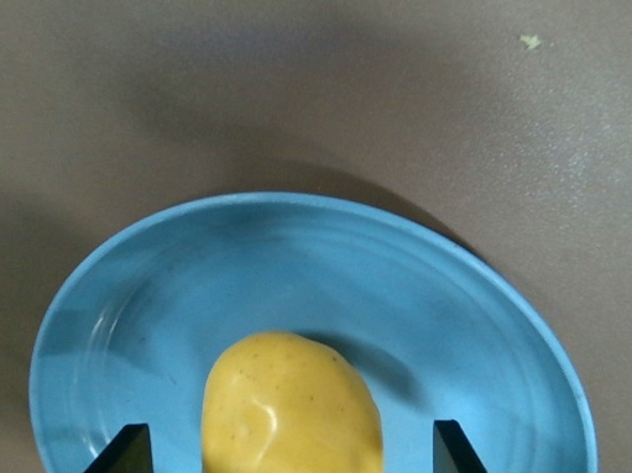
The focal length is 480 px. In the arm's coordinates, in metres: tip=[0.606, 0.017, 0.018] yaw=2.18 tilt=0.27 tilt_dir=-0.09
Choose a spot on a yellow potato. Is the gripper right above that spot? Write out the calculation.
Yellow potato: at (290, 422)
Spot straight below the gripper: (293, 432)
Gap right in the picture ≈ 0.006 m
Gap up in the picture ≈ 0.023 m
Picture right, in the arm's axes = (cos(yaw), sin(yaw)) = (cos(2.18), sin(2.18)) = (-0.572, 0.820)
Picture up, in the arm's axes = (-sin(yaw), cos(yaw)) = (-0.820, -0.572)
Move = gap right × picture right + gap up × picture up = 0.006 × (-0.572, 0.820) + 0.023 × (-0.820, -0.572) = (-0.022, -0.008) m
Goal = tip + move = (0.606, 0.017) + (-0.022, -0.008) = (0.584, 0.009) m
Length of the move = √((-0.022)² + (-0.008)²) = 0.023 m
Lined up (within 0.02 m)? 0.023 ≥ 0.02, so no
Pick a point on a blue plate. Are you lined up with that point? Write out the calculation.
Blue plate: at (443, 340)
Spot straight below the gripper: (293, 432)
Gap right in the picture ≈ 0.050 m
Gap up in the picture ≈ 0.031 m
Picture right, in the arm's axes = (cos(yaw), sin(yaw)) = (cos(2.18), sin(2.18)) = (-0.572, 0.820)
Picture up, in the arm's axes = (-sin(yaw), cos(yaw)) = (-0.820, -0.572)
Move = gap right × picture right + gap up × picture up = 0.050 × (-0.572, 0.820) + 0.031 × (-0.820, -0.572) = (-0.054, 0.023) m
Goal = tip + move = (0.606, 0.017) + (-0.054, 0.023) = (0.552, 0.040) m
Length of the move = √((-0.054)² + 0.023²) = 0.059 m
Lined up (within 0.02 m)? 0.059 ≥ 0.02, so no
